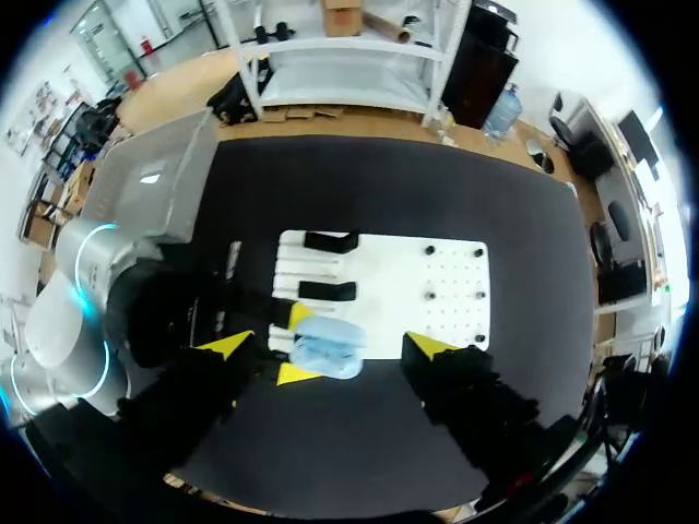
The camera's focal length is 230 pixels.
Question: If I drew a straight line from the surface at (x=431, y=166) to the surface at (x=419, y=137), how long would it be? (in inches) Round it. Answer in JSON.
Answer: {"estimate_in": 47}

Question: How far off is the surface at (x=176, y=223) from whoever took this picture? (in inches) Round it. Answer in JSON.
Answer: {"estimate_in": 11}

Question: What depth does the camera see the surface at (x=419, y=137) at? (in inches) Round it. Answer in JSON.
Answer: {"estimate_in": 51}

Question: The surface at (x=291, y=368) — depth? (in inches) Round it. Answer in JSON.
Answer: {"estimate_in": 6}

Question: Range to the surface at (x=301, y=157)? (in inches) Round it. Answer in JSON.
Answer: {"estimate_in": 14}

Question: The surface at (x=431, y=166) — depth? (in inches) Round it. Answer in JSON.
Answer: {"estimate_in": 13}

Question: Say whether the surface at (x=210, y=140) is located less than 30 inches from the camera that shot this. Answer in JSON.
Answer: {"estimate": true}

